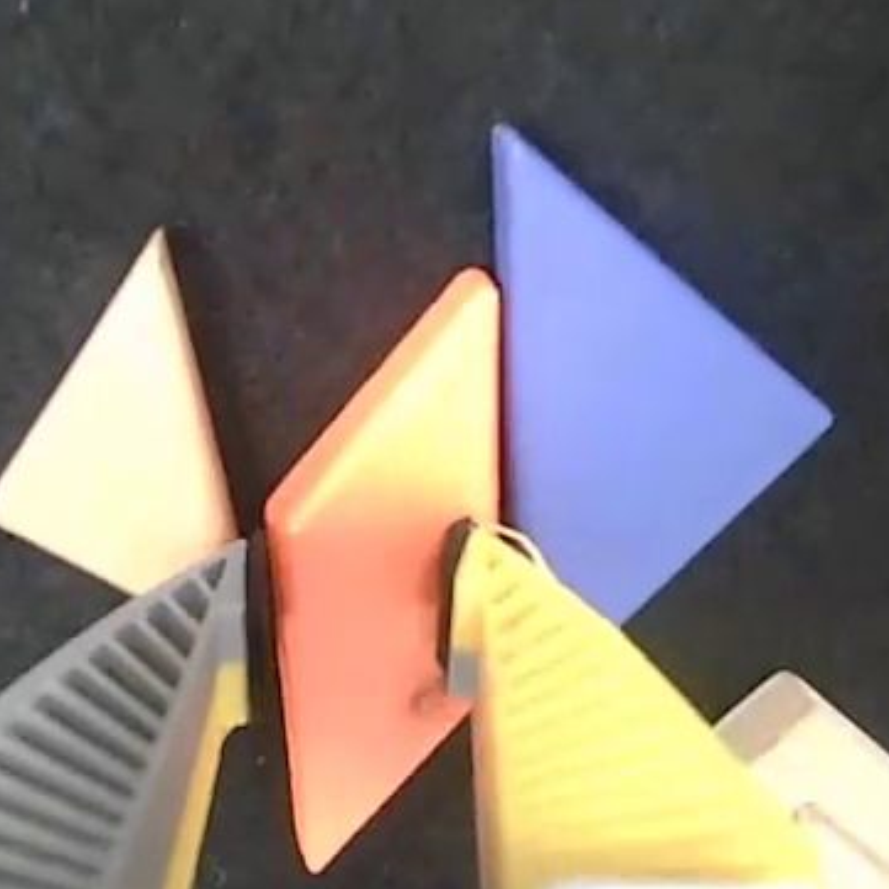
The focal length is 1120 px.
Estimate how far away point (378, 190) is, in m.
0.112
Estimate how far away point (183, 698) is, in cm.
9.9
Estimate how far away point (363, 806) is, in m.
0.133
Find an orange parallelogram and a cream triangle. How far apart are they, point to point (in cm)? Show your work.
Orange parallelogram: at (382, 498), depth ≈ 11.4 cm
Cream triangle: at (121, 446), depth ≈ 11.8 cm
Offset across the image ≈ 2.8 cm
Depth offset = 11.8 − 11.4 = 0.4 cm
Straight-line distance = √(offset across the image² + depth offset²) = √(2.8² + 0.4²) = 2.8 cm
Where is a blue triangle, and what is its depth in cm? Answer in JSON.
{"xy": [629, 410], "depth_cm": 11.3}
